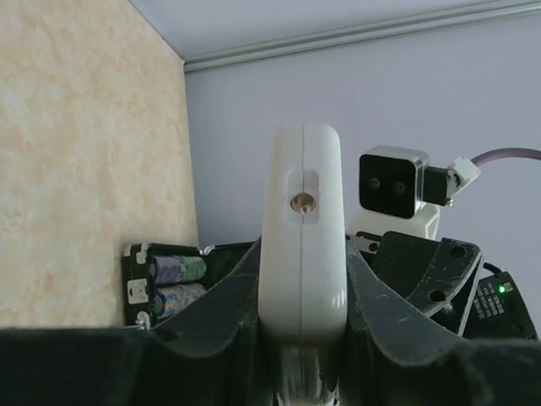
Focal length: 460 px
is the camera less than 6 cm away from pixel (329, 302)
No.
Could you figure out which of pixel (148, 253) and pixel (492, 20) is farther away?
Pixel (492, 20).
As seen in the photo, which lies farther from the camera: pixel (429, 244) or pixel (159, 153)?
Pixel (159, 153).
Let me know the depth of pixel (256, 180). A rough figure will do.
95 cm.
